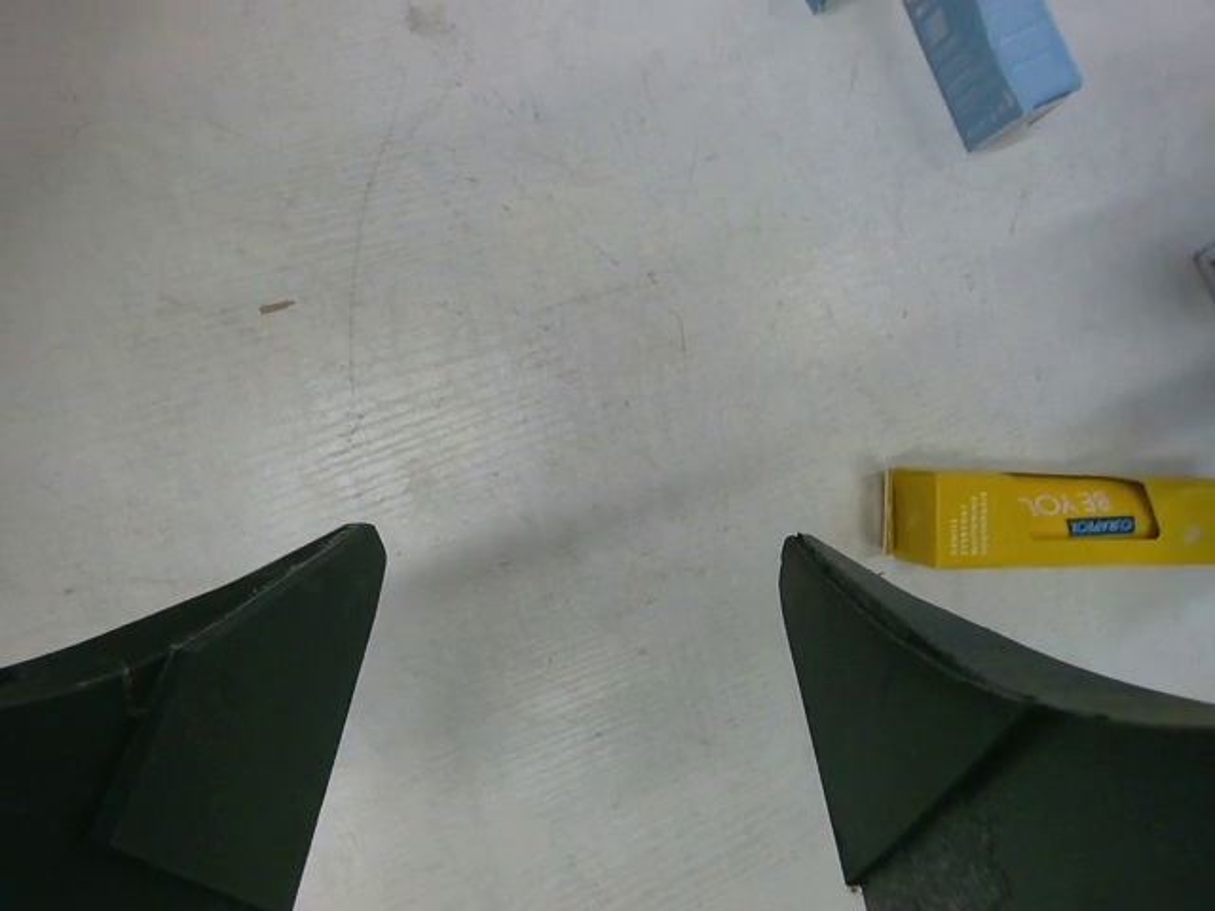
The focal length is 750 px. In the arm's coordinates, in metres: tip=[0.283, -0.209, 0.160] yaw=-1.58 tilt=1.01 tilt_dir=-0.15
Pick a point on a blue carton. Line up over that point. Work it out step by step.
Blue carton: at (997, 55)
Spot straight below the gripper: (517, 546)
Offset right in the image: about 0.188 m
Offset up in the image: about 0.201 m
Image right, in the arm's axes = (cos(yaw), sin(yaw)) = (cos(-1.58), sin(-1.58)) = (-0.009, -1.000)
Image up, in the arm's axes = (-sin(yaw), cos(yaw)) = (1.000, -0.009)
Move = offset right * image right + offset up * image up = 0.188 * (-0.009, -1.000) + 0.201 * (1.000, -0.009) = (0.199, -0.190) m
Target = tip + move = (0.283, -0.209) + (0.199, -0.190) = (0.482, -0.399) m
Length of the move = sqrt(0.199^2 + (-0.190)^2) = 0.275 m
Already lined up (within 0.02 m)? 0.275 >= 0.02, so no
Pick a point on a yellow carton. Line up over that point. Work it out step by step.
Yellow carton: at (952, 520)
Spot straight below the gripper: (517, 546)
Offset right in the image: about 0.167 m
Offset up in the image: about 0.011 m
Image right, in the arm's axes = (cos(yaw), sin(yaw)) = (cos(-1.58), sin(-1.58)) = (-0.009, -1.000)
Image up, in the arm's axes = (-sin(yaw), cos(yaw)) = (1.000, -0.009)
Move = offset right * image right + offset up * image up = 0.167 * (-0.009, -1.000) + 0.011 * (1.000, -0.009) = (0.009, -0.167) m
Target = tip + move = (0.283, -0.209) + (0.009, -0.167) = (0.292, -0.376) m
Length of the move = sqrt(0.009^2 + (-0.167)^2) = 0.167 m
Already lined up (within 0.02 m)? 0.167 >= 0.02, so no
